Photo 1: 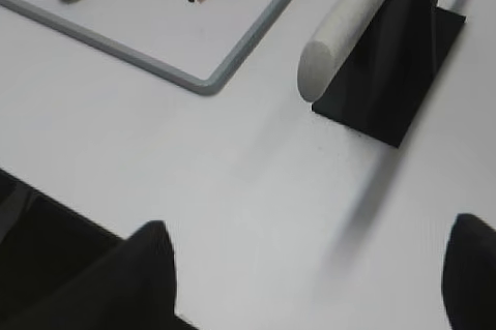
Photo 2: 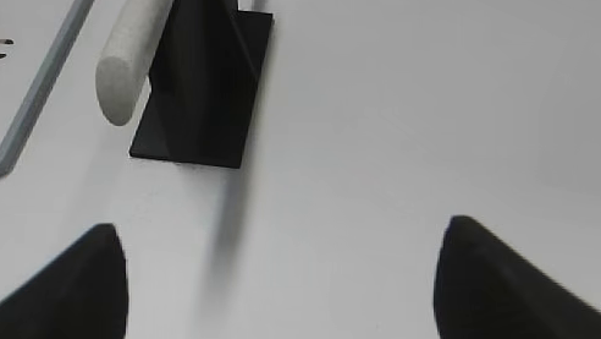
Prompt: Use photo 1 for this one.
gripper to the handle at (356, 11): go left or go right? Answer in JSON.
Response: {"value": "right"}

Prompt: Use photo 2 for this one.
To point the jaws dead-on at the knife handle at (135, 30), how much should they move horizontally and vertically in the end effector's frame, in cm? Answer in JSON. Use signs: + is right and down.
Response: {"right_cm": -6.6, "down_cm": -0.5}

